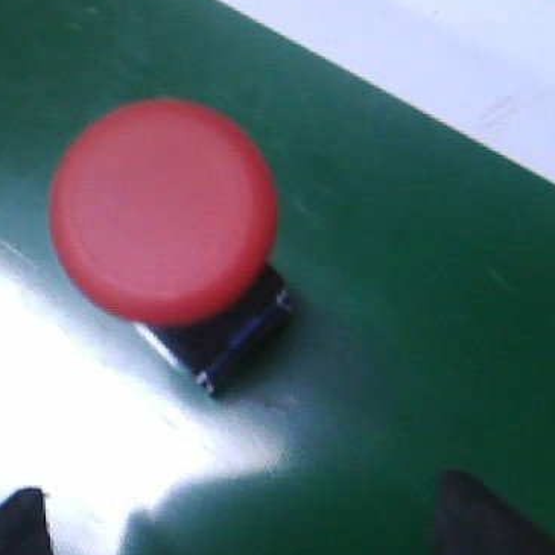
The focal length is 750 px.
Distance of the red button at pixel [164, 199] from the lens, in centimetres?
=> Around 11.6 centimetres.
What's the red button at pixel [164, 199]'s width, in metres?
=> Roughly 0.035 metres.
